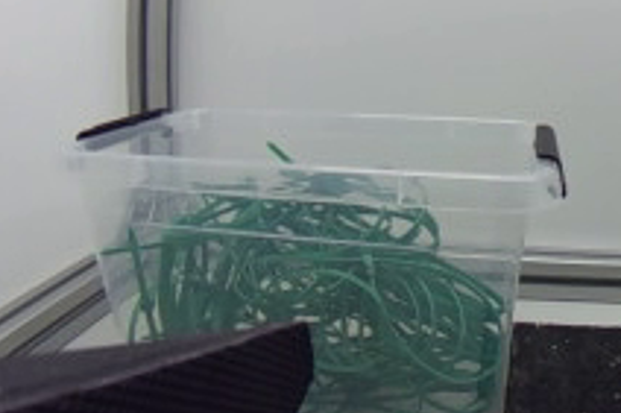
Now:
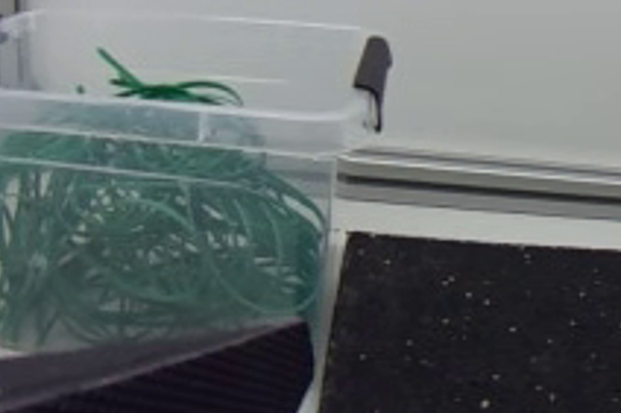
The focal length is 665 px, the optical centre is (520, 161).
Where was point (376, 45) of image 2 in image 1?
[545, 131]
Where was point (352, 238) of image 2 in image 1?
[519, 328]
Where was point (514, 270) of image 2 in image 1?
out of view
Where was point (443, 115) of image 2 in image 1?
[595, 213]
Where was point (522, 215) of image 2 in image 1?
out of view
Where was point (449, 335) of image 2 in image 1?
out of view
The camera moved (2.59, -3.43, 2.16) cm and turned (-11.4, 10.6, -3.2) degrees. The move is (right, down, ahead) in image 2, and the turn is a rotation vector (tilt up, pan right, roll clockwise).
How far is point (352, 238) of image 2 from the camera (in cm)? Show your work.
In image 1: (519, 328)
Lens distortion: small
Corrected for the turn = (519, 328) rotated by (11.4, -10.6, 3.2) degrees = (390, 190)
Parallax in y = 190 - 238 = -48 px
Pixels from centre = 190 - 161 = 29 px
Depth = (focal length * move down - pixels from centre * move ahead) / parallax = (665 * (-3.43) - 29 * 2.16) / (-48) = (-2280.95 - 62.64) / (-48) = -2343.59 / (-48) = 48.8 cm
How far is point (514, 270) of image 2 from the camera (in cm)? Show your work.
In image 1: out of view, so can't triangulate
Estimated depth: about 49.3 cm
